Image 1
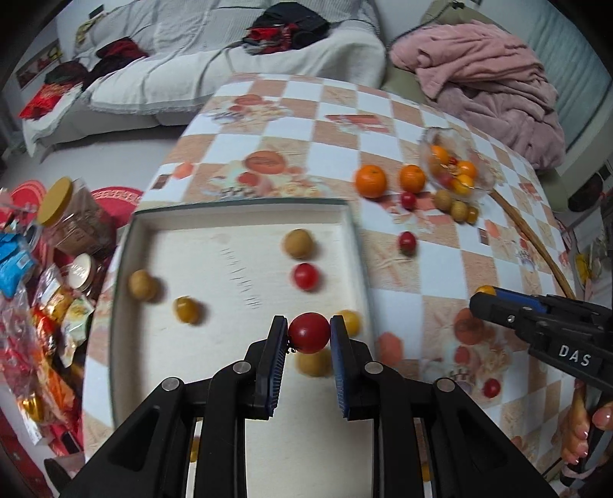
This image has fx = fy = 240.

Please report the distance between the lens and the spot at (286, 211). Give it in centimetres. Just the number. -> 21.3
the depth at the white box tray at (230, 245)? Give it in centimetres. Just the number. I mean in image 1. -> 21.2
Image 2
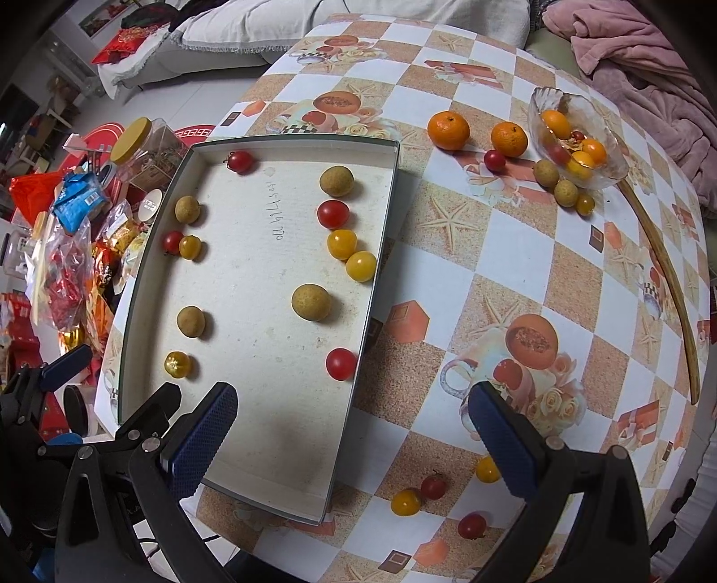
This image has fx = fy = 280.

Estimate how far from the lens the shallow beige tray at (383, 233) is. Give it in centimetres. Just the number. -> 17.7
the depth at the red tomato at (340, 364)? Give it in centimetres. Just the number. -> 18.0
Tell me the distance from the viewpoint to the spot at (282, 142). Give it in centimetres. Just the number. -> 20.7
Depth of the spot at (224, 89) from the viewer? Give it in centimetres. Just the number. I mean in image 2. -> 101.8
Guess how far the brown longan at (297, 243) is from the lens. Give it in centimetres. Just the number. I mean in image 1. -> 19.8
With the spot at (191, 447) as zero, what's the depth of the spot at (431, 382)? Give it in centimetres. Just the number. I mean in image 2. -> 11.9
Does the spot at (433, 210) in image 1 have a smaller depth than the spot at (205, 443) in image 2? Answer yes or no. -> no
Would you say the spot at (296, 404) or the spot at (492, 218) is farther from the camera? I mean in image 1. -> spot at (492, 218)
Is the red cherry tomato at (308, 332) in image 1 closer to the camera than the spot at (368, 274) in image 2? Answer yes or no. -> yes
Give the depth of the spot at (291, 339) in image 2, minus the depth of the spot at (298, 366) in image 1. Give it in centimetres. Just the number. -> 3.9
